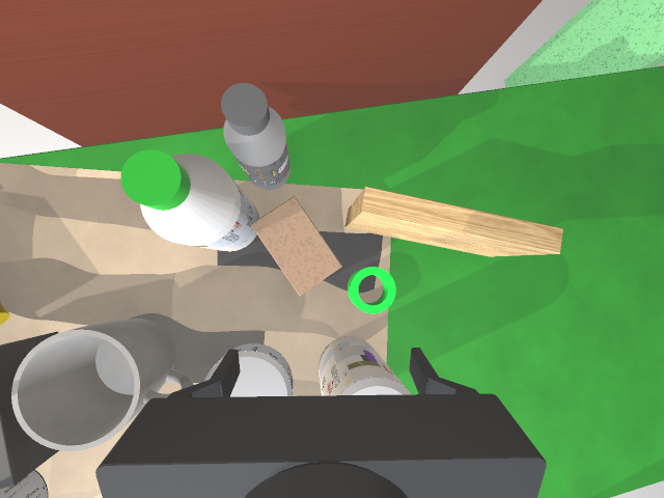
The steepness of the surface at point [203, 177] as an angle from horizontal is 59 degrees.
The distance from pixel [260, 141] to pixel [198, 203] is 6.9 cm.
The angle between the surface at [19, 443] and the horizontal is 90 degrees.
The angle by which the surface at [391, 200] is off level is 0 degrees.
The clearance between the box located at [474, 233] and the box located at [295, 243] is 3.2 cm.
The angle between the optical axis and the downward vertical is 6 degrees.
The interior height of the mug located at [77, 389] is 7.2 cm.
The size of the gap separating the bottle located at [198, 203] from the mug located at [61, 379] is 9.0 cm.
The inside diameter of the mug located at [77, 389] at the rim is 8.2 cm.
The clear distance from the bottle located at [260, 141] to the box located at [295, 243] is 2.8 cm.
